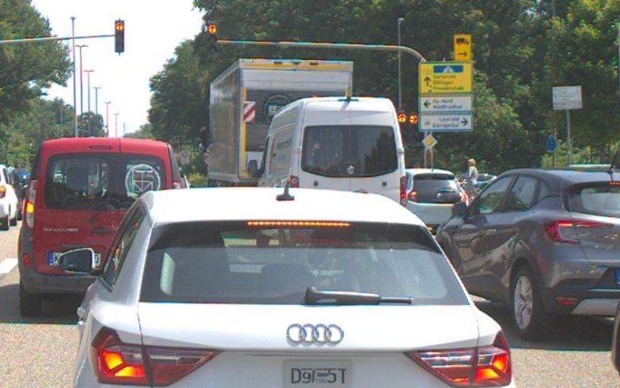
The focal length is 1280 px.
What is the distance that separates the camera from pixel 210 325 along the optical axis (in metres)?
4.46

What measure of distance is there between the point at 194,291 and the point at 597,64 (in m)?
45.8

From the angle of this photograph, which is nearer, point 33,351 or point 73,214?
point 33,351

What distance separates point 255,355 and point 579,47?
47759 millimetres

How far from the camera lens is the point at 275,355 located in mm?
4476

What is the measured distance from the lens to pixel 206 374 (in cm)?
446

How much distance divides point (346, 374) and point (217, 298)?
1.71ft

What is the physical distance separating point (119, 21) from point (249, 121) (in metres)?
19.1

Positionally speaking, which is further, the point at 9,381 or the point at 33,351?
the point at 33,351

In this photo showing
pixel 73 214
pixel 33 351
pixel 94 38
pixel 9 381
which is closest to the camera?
pixel 9 381

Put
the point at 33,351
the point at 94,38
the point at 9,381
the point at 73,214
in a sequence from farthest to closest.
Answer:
1. the point at 94,38
2. the point at 73,214
3. the point at 33,351
4. the point at 9,381

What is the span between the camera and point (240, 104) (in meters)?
28.7

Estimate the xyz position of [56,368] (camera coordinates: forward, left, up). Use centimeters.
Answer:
(967, 194, -128)

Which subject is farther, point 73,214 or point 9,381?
point 73,214

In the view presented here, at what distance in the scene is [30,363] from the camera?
975 cm

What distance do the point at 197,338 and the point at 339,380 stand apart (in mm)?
512

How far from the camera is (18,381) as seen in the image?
904 centimetres

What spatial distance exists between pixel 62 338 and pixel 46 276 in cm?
115

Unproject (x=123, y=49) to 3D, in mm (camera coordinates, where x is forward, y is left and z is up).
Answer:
(46693, 6852, 5091)

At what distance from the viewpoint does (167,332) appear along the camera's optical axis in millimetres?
4474

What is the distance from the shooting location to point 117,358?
15.1 ft

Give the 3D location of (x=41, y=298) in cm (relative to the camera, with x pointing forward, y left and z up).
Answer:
(1270, 271, -101)

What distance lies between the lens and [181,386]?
175 inches
